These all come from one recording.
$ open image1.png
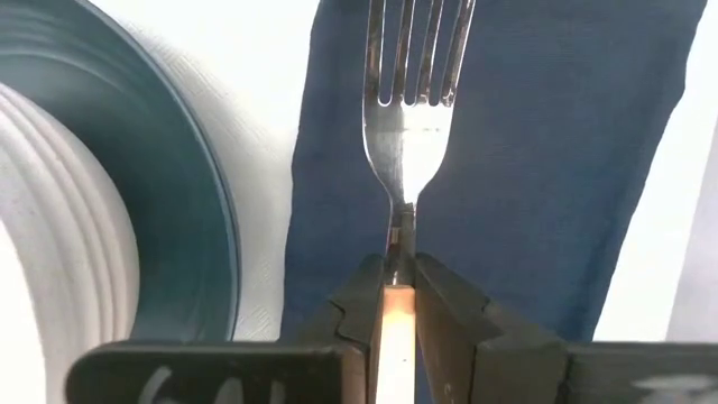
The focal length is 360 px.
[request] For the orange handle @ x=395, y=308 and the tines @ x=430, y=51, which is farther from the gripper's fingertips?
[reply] The tines
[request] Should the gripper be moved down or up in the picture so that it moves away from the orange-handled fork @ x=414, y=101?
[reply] Down
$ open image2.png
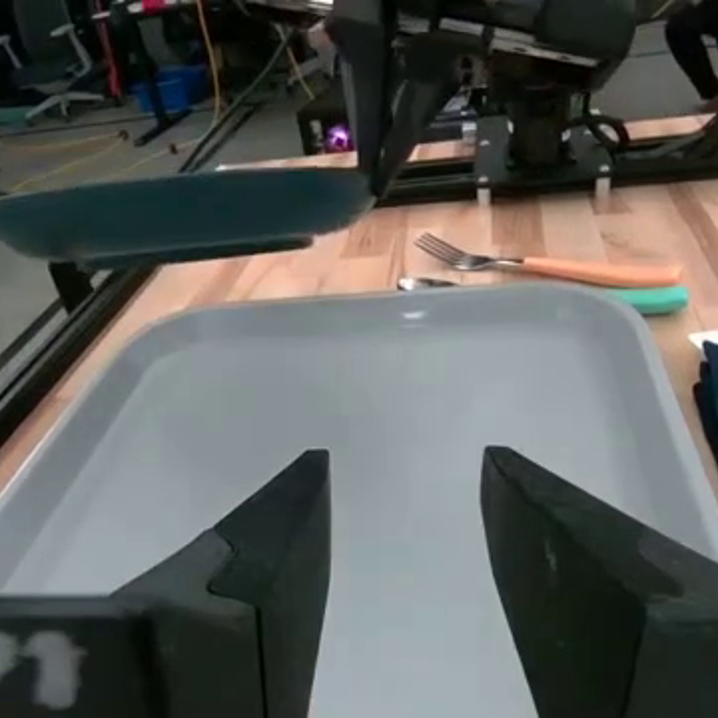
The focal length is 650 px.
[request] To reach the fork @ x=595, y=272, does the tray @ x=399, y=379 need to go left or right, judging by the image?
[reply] Right
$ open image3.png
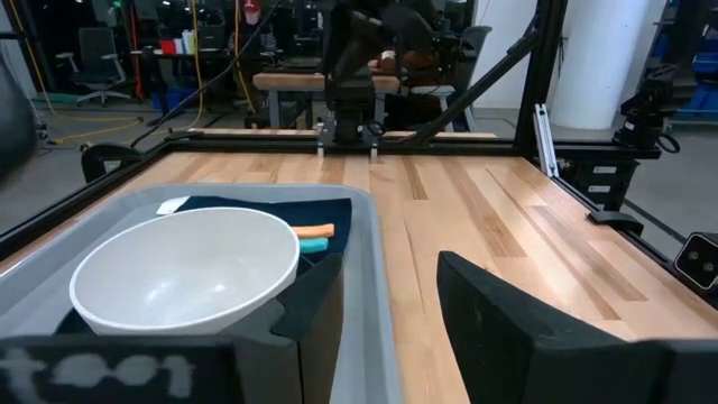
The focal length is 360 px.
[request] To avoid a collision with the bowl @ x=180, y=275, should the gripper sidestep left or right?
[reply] Right
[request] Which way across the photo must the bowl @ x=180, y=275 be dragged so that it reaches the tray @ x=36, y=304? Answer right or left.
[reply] Left
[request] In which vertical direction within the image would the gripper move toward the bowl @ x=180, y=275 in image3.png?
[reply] Down
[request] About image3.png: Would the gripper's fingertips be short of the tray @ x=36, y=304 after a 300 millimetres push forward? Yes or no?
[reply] No
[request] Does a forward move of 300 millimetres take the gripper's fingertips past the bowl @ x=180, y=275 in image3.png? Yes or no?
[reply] Yes
